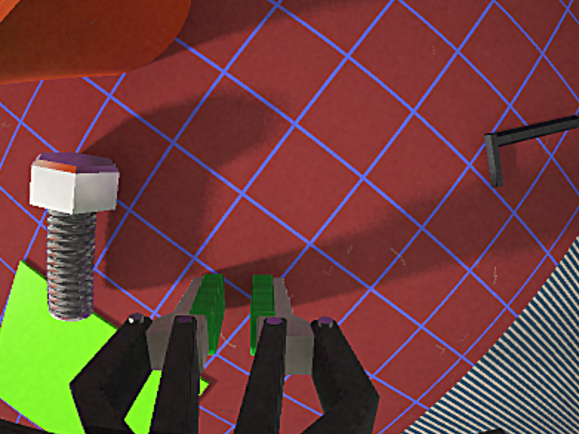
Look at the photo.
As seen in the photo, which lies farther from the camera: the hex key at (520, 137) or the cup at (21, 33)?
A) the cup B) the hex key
B
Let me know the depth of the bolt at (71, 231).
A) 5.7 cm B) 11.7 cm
B
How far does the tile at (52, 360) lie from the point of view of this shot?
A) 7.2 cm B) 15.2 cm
B
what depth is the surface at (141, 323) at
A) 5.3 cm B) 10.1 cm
B
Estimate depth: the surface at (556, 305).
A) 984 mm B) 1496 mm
A
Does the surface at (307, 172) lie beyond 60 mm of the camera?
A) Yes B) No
A
